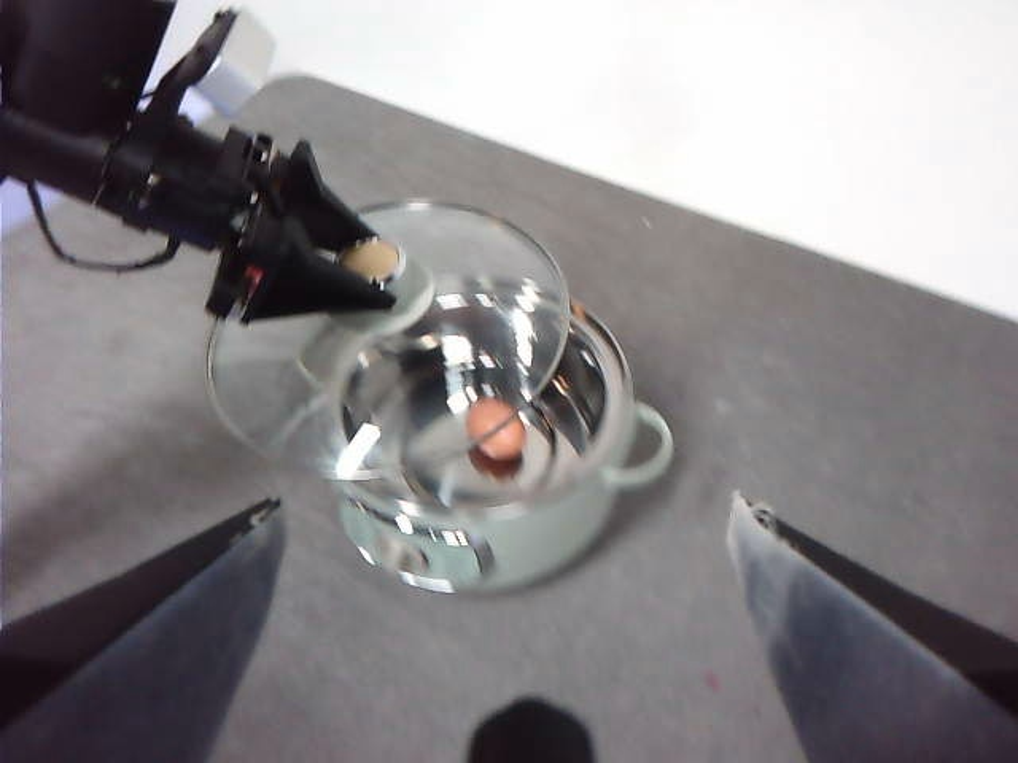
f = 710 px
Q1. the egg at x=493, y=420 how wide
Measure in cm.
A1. ~4.8 cm

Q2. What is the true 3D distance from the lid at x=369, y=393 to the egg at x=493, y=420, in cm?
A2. ~10.6 cm

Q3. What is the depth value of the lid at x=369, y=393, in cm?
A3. ~58.9 cm

